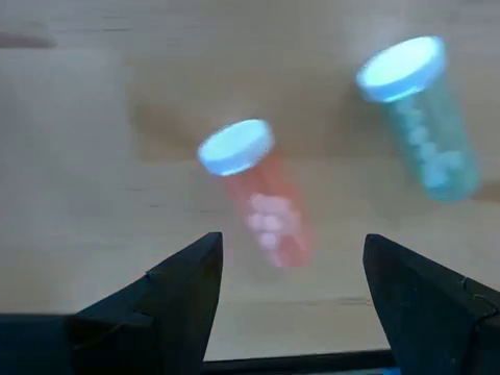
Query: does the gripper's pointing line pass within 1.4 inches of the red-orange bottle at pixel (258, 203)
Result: Yep
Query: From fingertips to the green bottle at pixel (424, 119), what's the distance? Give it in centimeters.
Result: About 8 centimeters
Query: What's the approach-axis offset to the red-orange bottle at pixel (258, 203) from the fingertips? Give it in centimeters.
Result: About 5 centimeters
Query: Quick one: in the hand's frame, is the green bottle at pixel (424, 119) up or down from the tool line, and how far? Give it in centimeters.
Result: Up: 4 centimeters
